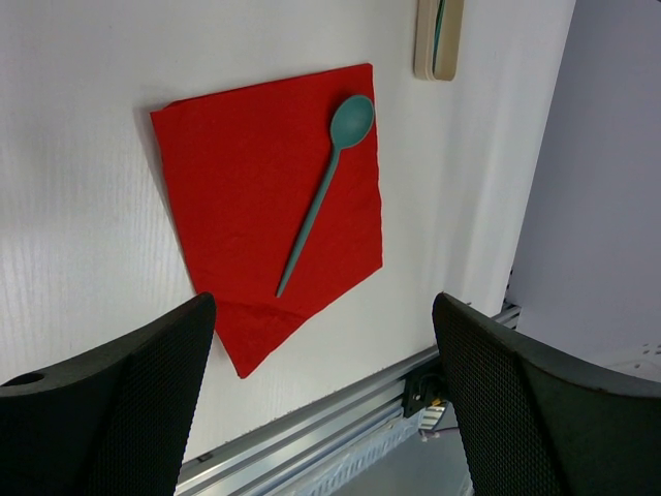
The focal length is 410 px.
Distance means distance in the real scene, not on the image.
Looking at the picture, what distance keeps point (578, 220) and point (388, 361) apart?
0.498m

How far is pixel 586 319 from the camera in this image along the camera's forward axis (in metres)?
0.759

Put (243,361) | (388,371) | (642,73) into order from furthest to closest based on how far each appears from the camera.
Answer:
(642,73)
(388,371)
(243,361)

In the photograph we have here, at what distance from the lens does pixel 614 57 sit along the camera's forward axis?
68.1 centimetres

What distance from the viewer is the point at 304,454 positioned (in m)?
0.425

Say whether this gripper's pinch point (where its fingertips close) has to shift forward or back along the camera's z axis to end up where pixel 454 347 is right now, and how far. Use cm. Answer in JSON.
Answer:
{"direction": "back", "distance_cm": 2.3}

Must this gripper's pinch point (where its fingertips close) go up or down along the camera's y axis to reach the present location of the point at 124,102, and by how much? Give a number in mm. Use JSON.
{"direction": "up", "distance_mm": 99}

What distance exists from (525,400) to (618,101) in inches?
31.61

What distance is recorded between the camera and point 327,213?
353mm

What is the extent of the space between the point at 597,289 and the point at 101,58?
0.827 metres

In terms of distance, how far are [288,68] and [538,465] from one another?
0.920 ft

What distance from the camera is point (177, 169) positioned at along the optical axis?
0.804ft

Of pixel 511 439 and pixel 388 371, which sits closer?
pixel 511 439

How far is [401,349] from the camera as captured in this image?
519 mm

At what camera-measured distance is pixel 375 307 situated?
450 millimetres

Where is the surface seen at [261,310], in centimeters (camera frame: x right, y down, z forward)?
(-5.6, 4.8, 32.6)

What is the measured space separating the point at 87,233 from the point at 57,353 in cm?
7.2

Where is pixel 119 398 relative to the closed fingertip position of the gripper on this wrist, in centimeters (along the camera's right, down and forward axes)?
(-3.9, 1.2, -6.8)

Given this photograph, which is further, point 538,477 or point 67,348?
point 67,348

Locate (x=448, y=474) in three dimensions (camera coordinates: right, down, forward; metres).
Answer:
(0.228, 0.436, 0.781)

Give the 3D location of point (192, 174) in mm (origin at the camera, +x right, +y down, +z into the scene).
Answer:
(-87, -48, 254)

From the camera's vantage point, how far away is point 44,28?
18.8cm

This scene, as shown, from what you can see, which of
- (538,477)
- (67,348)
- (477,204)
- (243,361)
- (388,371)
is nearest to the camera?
(538,477)

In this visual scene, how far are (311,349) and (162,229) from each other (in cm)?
19.4

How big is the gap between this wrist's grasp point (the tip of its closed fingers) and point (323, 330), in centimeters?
25.3

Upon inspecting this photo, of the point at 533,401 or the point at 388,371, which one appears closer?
the point at 533,401

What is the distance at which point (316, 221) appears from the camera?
34.6 centimetres
